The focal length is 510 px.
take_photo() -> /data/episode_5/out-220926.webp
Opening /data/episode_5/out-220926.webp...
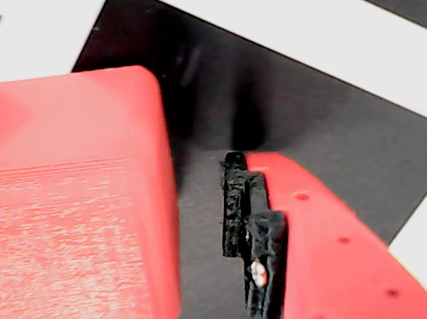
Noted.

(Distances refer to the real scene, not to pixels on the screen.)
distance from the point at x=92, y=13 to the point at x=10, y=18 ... 0.5 inches
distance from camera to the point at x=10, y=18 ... 3.2 inches
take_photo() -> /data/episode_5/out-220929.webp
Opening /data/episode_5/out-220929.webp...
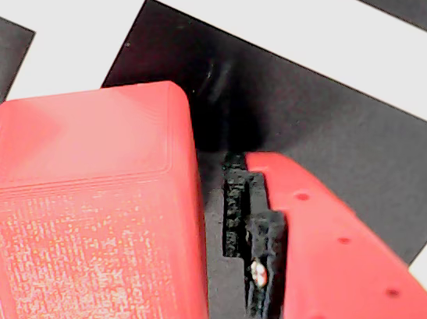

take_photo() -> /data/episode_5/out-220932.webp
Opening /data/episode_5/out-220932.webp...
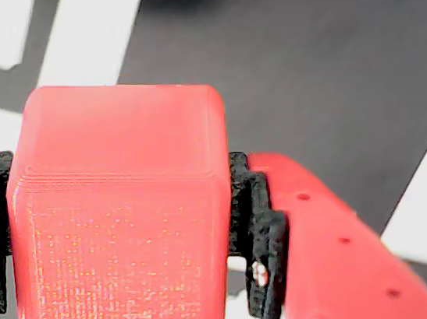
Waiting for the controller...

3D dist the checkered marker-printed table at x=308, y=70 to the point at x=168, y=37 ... 1.2 inches
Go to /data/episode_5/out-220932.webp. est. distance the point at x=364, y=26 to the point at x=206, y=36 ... 1.3 inches
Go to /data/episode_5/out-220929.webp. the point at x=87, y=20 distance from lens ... 3.3 inches
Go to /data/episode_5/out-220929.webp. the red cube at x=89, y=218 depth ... 2.6 inches
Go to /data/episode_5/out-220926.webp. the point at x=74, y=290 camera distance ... 2.8 inches
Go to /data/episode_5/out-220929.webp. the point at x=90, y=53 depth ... 3.4 inches
